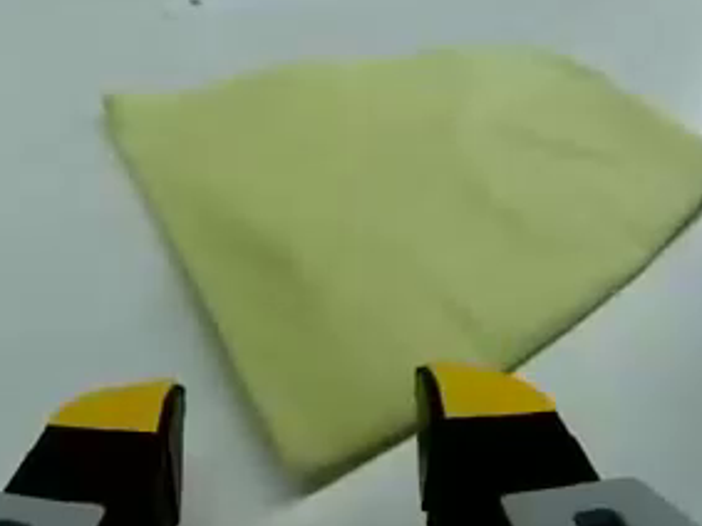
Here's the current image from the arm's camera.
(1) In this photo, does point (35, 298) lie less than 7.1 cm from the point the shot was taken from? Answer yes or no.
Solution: no
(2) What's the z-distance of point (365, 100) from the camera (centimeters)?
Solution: around 30.0 cm
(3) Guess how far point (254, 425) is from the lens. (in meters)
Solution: around 0.159 m
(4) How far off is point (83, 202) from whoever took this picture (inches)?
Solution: around 8.1 in
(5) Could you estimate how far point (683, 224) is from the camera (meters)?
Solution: around 0.275 m
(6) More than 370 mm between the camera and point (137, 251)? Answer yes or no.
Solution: no
